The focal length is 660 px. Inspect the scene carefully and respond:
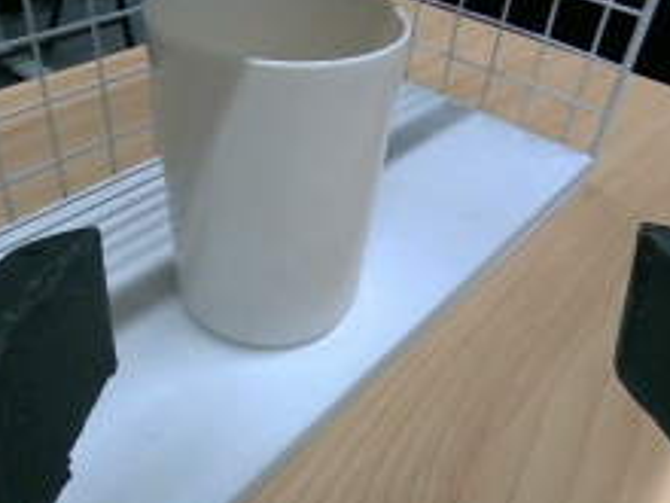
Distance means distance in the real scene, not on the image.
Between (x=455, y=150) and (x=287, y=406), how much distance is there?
195 millimetres

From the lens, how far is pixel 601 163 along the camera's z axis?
1.284 ft

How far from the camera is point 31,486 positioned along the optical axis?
0.247 ft

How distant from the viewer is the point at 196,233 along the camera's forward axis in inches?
7.81

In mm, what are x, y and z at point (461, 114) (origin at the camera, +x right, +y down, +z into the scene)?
(73, -79, 387)

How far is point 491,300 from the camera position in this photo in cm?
28.5

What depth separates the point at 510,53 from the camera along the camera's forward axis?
1.629ft

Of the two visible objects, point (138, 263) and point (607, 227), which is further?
point (607, 227)

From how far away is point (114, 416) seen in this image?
0.645ft

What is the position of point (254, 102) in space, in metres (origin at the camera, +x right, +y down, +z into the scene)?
(-0.020, -0.037, 0.164)

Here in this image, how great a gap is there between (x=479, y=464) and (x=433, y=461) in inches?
0.61

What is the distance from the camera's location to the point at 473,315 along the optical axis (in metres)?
0.277

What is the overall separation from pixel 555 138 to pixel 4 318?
36.8 cm

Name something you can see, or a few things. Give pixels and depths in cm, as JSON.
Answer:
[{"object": "cream cup", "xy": [275, 144], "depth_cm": 17.1}]

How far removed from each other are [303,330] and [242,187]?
0.060 m

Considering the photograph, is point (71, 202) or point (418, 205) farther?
point (418, 205)

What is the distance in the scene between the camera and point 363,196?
7.76 inches

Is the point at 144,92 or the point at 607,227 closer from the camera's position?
the point at 607,227
